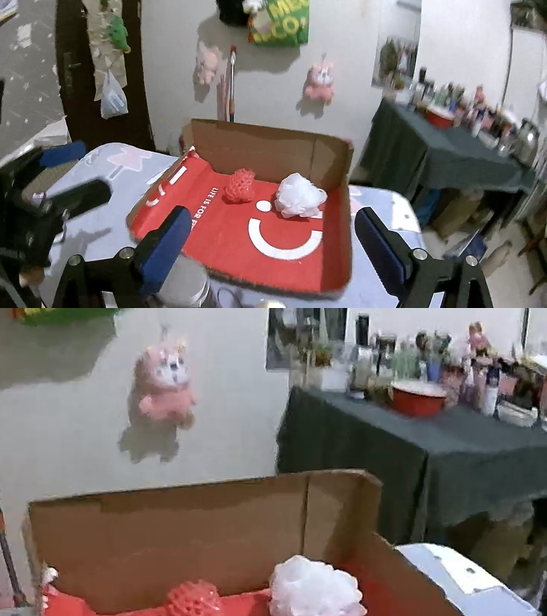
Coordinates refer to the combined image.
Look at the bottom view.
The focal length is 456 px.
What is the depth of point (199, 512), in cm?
44.6
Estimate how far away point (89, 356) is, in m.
1.222
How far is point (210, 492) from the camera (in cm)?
44.1
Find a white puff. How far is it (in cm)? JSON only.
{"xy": [313, 596], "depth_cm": 42.1}
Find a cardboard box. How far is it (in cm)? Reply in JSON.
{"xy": [227, 528], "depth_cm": 46.3}
